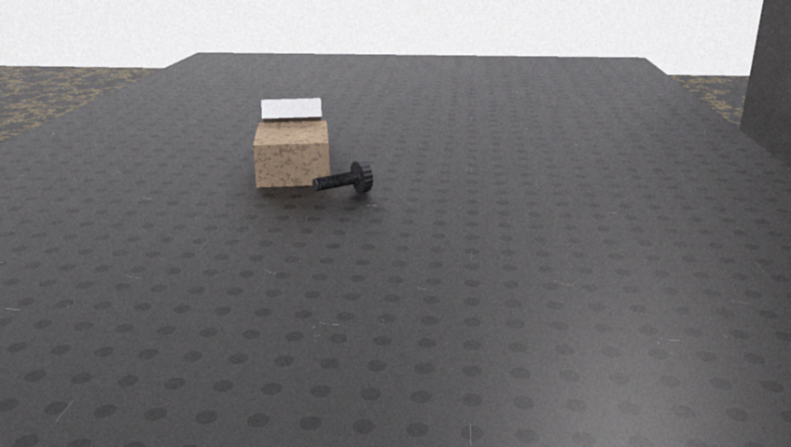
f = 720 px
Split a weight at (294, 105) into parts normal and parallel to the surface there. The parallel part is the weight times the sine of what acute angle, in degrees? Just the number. 63
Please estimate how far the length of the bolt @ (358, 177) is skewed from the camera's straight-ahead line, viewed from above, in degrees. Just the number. 60
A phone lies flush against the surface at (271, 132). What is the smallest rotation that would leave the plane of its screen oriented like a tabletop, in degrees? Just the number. 0
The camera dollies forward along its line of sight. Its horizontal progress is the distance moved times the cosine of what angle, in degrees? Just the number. 22
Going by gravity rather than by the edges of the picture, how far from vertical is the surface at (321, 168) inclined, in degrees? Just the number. 0
